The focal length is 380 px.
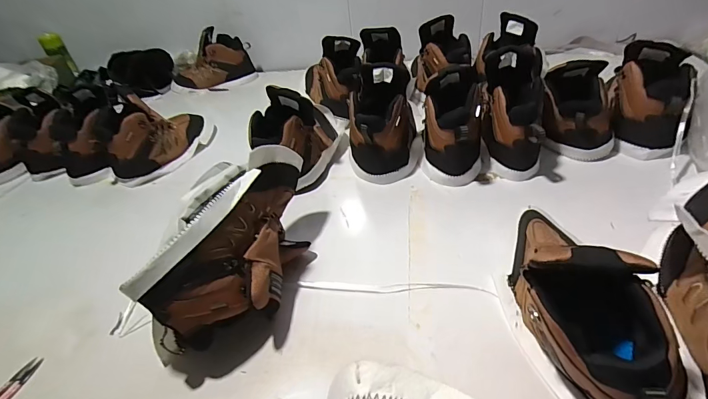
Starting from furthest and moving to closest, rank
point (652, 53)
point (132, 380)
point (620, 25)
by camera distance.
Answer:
point (620, 25) > point (652, 53) > point (132, 380)

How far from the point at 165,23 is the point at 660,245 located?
1.372 meters

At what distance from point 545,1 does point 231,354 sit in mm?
1237

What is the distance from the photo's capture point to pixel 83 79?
1180 mm

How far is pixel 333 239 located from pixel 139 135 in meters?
0.495

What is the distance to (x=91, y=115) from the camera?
2.701 ft

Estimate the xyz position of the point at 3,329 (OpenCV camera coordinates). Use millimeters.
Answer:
(-794, 294, 860)

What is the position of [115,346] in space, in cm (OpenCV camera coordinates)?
(-32.8, 20.2, 52.1)

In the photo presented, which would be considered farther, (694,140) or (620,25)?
(620,25)

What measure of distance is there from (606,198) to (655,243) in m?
0.137

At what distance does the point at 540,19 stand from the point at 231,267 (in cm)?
115.8

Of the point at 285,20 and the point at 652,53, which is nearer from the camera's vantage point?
the point at 652,53

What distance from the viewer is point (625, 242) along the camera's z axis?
1.790 feet

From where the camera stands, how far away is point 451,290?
0.518 m

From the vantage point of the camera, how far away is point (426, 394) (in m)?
0.260

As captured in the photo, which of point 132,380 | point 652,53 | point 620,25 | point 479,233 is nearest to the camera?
point 132,380

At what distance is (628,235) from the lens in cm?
55.5

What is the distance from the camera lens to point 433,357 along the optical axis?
45.1 centimetres

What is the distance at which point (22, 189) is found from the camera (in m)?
0.897

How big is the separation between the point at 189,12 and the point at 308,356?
1.171m

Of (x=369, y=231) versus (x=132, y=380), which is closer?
(x=132, y=380)

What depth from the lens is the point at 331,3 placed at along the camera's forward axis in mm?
1361

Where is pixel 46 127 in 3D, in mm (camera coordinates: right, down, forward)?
(-675, -157, 832)
